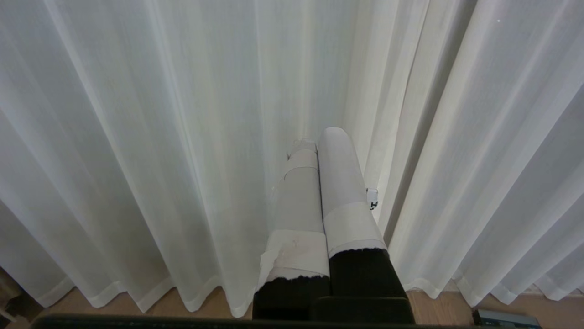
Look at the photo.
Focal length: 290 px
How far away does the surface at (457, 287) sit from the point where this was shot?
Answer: 1188 millimetres
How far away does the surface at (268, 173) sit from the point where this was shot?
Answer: 717 millimetres
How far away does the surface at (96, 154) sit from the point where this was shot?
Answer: 712 millimetres
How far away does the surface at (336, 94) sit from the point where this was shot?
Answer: 588 millimetres
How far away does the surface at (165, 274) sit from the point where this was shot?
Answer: 1121 millimetres
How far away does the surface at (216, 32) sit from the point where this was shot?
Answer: 501 millimetres
